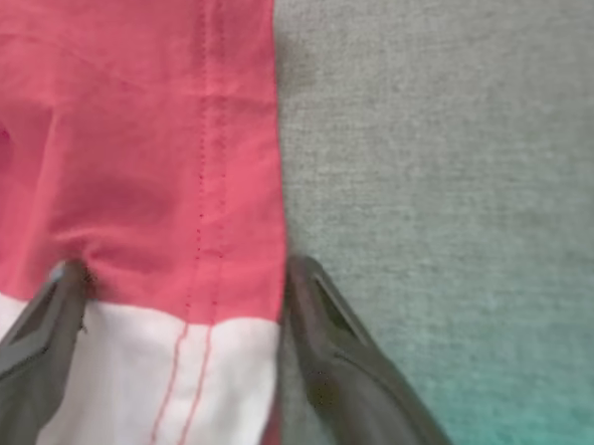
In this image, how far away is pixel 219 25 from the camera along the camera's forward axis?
12.7 centimetres

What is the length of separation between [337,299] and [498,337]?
0.026 m

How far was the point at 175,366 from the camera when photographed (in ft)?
0.289

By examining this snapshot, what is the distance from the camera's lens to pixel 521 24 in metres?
0.131

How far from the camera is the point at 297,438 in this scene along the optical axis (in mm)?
87

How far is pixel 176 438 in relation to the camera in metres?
0.082

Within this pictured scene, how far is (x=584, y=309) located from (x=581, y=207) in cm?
2.0

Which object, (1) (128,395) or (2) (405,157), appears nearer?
(1) (128,395)

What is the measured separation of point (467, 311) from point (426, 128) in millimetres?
43

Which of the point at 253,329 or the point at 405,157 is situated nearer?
the point at 253,329

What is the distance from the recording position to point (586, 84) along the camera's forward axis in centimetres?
11.7

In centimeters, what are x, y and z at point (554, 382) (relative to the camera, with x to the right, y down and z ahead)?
(3.9, 2.5, 8.6)

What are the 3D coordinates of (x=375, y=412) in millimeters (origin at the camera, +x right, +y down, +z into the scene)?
(11, 27, 73)

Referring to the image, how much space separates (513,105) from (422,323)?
5.3 cm

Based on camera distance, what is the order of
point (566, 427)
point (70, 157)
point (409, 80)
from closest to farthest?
point (566, 427), point (70, 157), point (409, 80)

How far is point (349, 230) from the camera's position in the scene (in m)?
0.105

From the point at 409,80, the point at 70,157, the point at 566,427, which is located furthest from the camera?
the point at 409,80

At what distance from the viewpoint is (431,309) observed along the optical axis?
0.094 meters

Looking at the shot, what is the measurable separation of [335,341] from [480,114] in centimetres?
6.2

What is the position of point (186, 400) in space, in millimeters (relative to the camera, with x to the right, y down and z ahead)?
(-19, 31, 85)

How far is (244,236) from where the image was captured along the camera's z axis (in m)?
0.105

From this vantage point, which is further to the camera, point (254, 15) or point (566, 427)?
point (254, 15)

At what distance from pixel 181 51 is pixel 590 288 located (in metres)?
0.099
